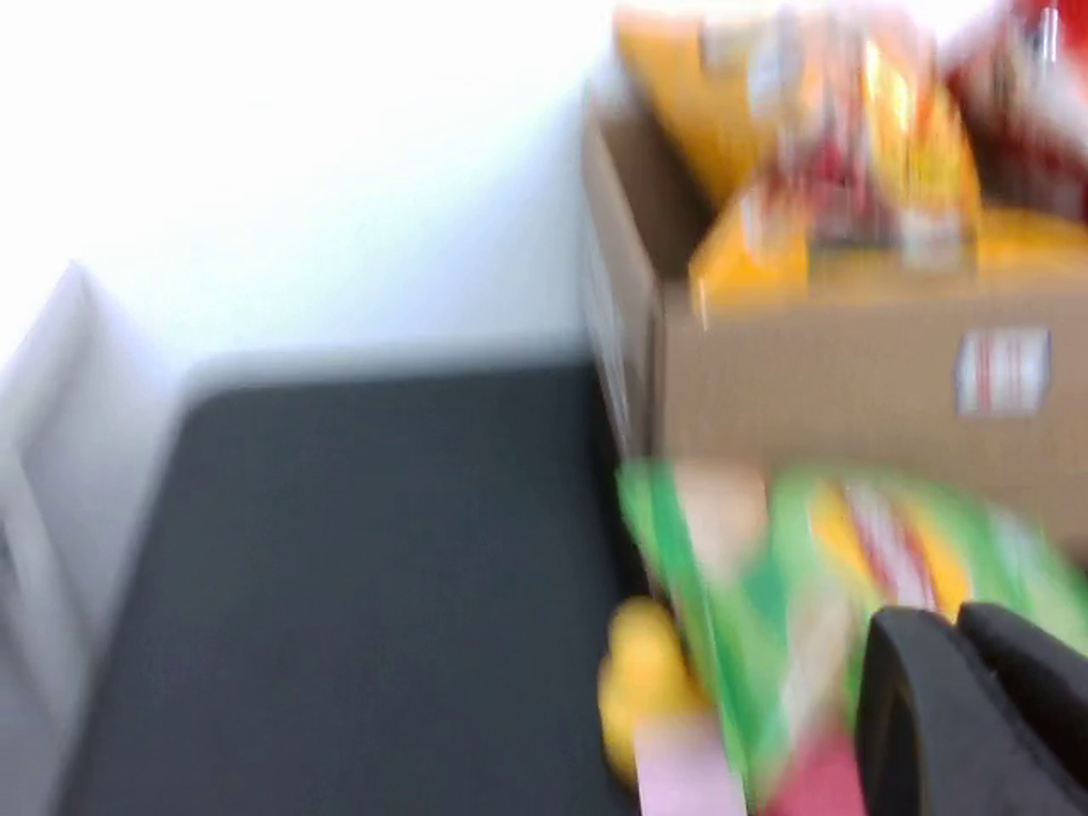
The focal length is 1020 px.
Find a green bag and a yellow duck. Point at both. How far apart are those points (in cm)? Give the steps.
Green bag: at (776, 570), depth: about 37.2 cm
Yellow duck: at (643, 680), depth: about 41.3 cm
Offset in the image plane: about 6.7 cm
Depth offset = 41.3 - 37.2 = 4.1 cm
Straight-line distance = sqrt(offset in the image plane^2 + depth offset^2) = sqrt(6.7^2 + 4.1^2) = 7.9 cm
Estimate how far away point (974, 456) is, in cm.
46.7
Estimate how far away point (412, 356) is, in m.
0.665
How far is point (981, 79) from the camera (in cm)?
52.4
